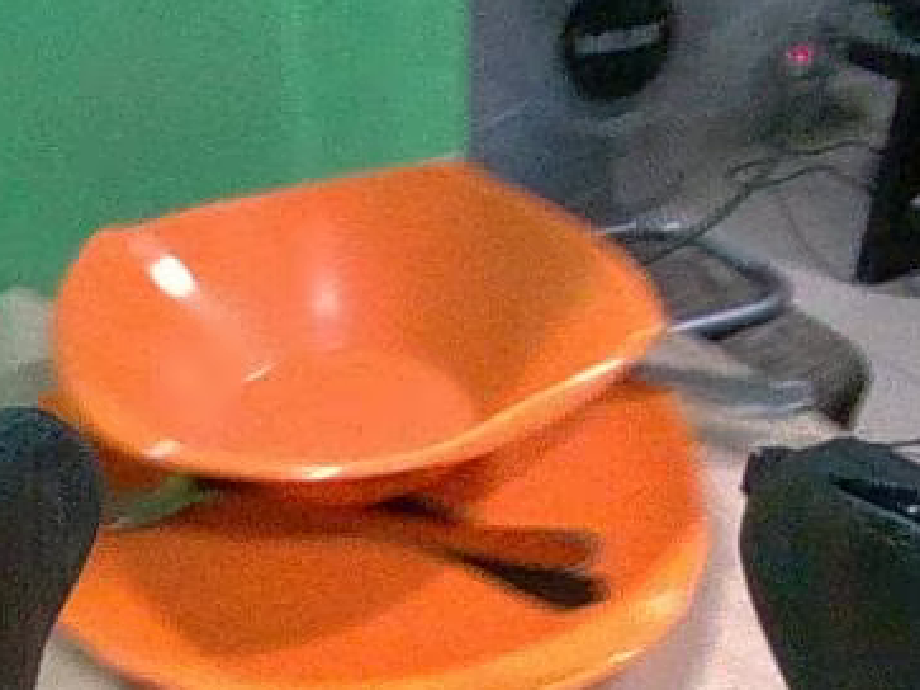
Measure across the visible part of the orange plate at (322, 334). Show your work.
True span ~ 17.3 cm
Endpoints: (58, 379), (645, 281)
Apparent span = sqrt((645 - 58)**2 + (379 - 281)**2) = 595 px
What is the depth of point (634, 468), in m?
0.30
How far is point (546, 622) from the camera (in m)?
0.26
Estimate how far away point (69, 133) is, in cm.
42.3
